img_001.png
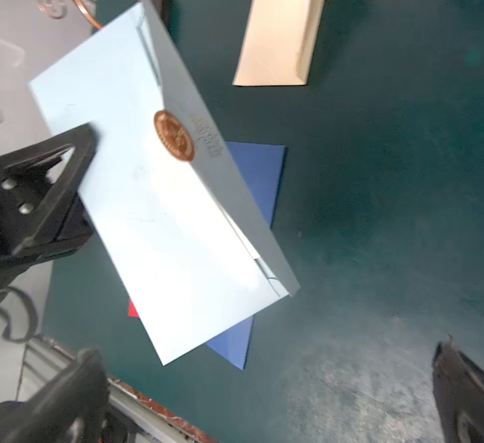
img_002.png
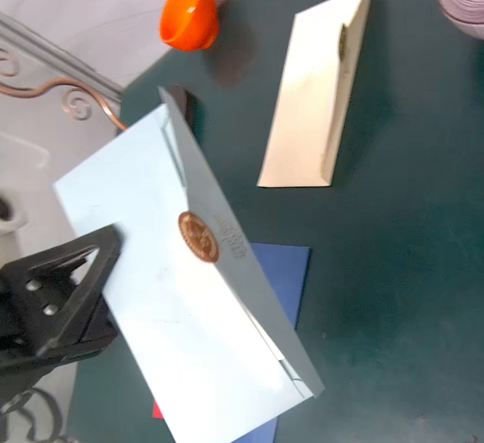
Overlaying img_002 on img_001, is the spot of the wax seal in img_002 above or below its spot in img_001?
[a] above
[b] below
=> [b]
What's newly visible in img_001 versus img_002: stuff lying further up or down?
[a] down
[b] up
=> [a]
